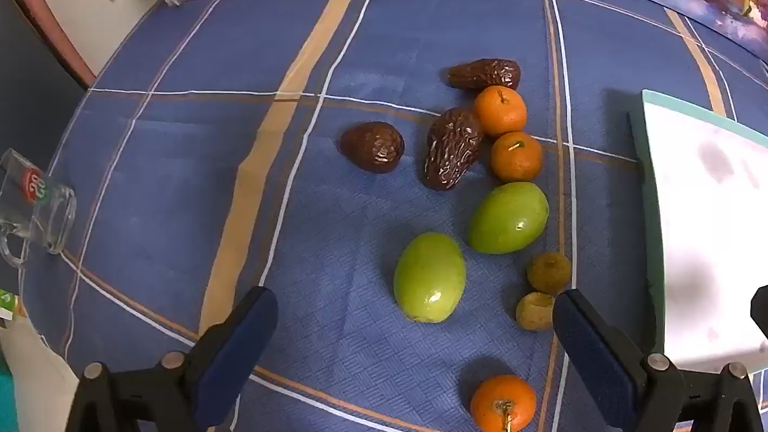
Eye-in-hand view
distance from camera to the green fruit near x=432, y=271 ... 16.9 cm
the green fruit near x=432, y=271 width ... 3.8 cm
